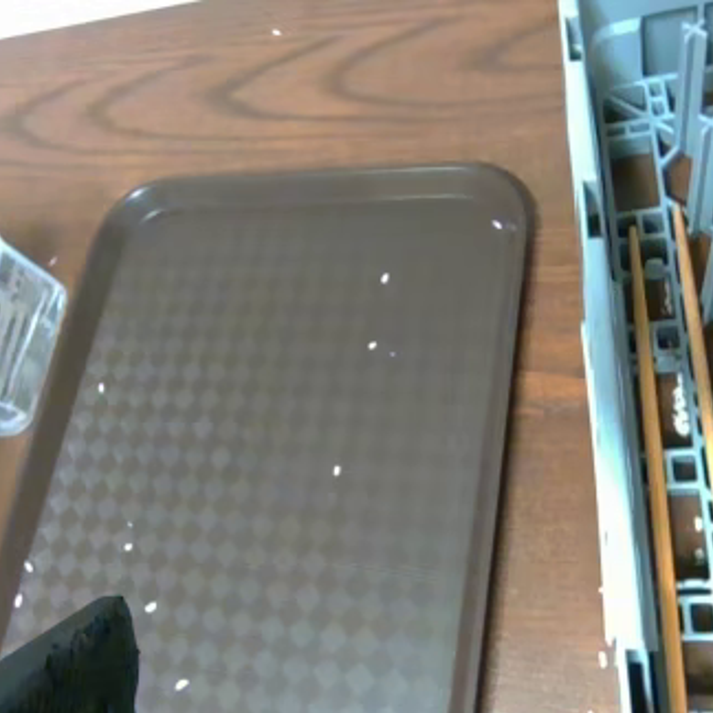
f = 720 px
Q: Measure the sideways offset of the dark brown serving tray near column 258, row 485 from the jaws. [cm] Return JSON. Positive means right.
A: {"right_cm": -10}
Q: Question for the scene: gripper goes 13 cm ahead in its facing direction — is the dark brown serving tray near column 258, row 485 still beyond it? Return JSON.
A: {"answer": true}
